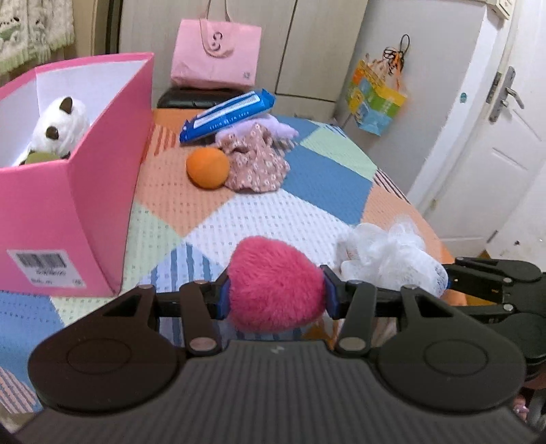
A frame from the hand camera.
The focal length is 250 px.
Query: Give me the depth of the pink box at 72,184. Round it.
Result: Looking through the camera, the pink box at 72,184 is about 8 centimetres away.
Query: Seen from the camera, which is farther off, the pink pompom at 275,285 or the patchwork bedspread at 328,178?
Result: Of the pink pompom at 275,285 and the patchwork bedspread at 328,178, the camera is farther from the patchwork bedspread.
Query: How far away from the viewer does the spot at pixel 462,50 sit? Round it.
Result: The distance from the camera to the spot at pixel 462,50 is 50 centimetres.
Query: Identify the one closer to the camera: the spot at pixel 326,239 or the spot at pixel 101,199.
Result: Of the spot at pixel 326,239 and the spot at pixel 101,199, nearest the camera position is the spot at pixel 101,199.
